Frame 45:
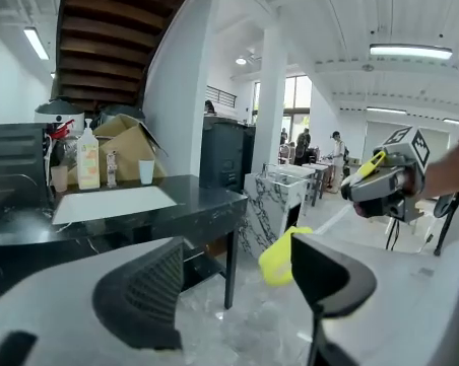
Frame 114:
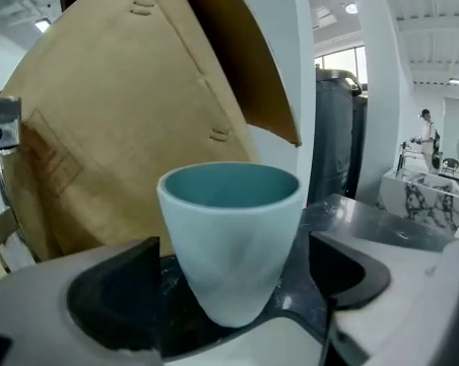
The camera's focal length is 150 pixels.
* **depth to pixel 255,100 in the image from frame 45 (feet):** 15
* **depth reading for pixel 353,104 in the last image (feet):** 3
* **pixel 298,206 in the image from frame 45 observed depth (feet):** 5
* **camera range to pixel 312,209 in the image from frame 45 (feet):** 9
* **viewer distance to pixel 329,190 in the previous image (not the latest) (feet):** 13
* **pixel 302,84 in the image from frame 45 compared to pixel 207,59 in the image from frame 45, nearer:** pixel 207,59 in the image from frame 45
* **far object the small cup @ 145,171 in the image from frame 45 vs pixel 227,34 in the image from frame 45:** pixel 227,34 in the image from frame 45
